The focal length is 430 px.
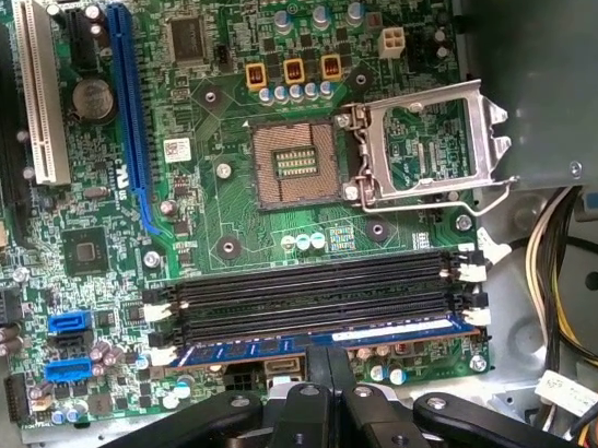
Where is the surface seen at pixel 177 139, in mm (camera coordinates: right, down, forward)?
(-60, -42, 213)

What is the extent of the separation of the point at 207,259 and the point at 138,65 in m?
0.102

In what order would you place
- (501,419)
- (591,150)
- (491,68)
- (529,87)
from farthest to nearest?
1. (491,68)
2. (529,87)
3. (591,150)
4. (501,419)

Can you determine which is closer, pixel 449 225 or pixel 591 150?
pixel 591 150

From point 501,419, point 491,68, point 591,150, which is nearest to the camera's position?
point 501,419

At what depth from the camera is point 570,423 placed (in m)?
0.202

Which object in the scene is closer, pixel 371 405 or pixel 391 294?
pixel 371 405

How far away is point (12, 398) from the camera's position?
213 mm

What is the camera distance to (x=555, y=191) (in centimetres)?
20.7

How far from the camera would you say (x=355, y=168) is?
214mm

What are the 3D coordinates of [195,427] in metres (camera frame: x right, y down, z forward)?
(-0.023, 0.044, 0.093)

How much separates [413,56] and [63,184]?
0.597 feet

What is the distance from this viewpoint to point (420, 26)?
21.3cm

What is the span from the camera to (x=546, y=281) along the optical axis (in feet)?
0.709

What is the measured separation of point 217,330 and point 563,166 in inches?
6.46

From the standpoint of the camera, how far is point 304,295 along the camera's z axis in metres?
0.212

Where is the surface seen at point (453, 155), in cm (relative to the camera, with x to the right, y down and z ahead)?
(7.6, -3.4, 21.5)

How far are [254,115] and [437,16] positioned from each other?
10.1cm

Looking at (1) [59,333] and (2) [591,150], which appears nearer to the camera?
(2) [591,150]

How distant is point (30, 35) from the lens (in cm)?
19.6

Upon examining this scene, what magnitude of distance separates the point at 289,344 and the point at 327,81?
124mm

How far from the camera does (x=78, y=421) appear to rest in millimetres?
217
